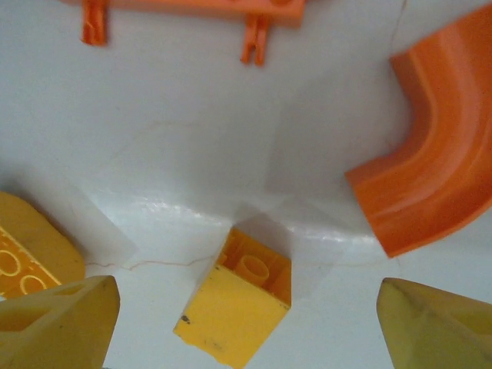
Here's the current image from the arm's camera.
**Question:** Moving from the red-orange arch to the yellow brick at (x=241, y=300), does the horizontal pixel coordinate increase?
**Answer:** no

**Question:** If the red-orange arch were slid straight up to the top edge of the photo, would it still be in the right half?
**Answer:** yes

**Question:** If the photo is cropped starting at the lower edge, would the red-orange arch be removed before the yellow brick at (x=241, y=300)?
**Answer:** no

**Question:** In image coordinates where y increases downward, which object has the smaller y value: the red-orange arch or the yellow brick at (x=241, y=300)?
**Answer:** the red-orange arch

